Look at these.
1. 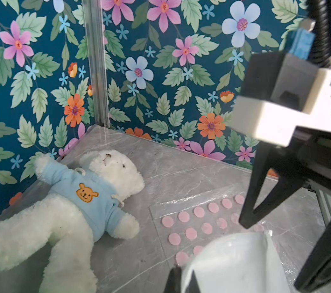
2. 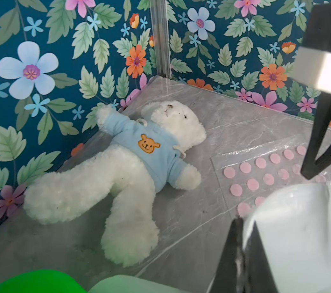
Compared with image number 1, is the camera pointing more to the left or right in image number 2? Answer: left
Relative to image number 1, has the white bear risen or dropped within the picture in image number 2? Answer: risen
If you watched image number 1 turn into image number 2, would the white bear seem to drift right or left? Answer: right
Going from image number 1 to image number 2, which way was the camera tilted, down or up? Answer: down
